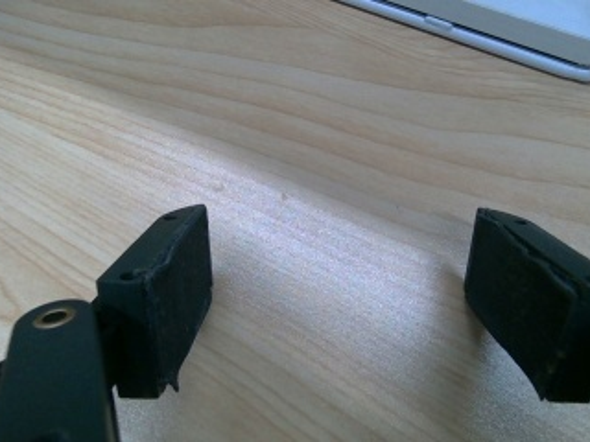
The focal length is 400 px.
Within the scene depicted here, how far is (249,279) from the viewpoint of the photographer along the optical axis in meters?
0.108

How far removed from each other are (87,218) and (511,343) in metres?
0.113

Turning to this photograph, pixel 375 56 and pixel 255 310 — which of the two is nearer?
pixel 255 310

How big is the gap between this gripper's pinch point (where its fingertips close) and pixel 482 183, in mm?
50

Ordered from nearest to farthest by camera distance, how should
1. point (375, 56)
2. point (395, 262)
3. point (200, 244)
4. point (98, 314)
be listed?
1. point (98, 314)
2. point (200, 244)
3. point (395, 262)
4. point (375, 56)

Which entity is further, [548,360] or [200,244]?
[200,244]

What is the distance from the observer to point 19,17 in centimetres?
16.0

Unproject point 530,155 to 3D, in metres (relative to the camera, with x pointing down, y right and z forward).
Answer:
(-0.021, 0.075, 0.125)

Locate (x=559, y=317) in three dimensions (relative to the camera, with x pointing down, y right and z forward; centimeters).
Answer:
(1.6, 4.4, 6.4)

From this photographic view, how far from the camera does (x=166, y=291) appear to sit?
0.228 ft

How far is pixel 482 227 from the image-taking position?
87 mm

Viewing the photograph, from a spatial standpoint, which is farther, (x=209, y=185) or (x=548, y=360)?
(x=209, y=185)

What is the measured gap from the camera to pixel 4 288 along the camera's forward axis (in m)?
0.108

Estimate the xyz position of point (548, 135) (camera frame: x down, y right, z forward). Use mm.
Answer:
(-28, 83, 129)

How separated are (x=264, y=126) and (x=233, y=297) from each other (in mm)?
58

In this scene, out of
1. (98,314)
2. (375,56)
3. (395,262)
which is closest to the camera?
(98,314)

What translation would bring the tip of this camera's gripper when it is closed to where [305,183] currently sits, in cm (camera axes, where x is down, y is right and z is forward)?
(-2.0, -0.9, 1.0)

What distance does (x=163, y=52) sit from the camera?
150mm

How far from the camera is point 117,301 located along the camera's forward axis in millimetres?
64

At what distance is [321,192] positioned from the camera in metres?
0.120

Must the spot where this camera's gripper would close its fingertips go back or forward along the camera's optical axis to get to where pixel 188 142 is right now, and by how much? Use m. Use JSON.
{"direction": "forward", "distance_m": 0.018}

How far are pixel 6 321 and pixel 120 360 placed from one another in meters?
0.059

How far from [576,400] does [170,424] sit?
0.269ft

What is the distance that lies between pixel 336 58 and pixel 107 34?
0.088 meters

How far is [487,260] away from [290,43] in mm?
109

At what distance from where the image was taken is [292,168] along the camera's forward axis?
124 millimetres

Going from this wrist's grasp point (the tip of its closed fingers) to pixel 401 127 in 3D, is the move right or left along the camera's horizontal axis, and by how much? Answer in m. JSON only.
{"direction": "right", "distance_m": 0.023}
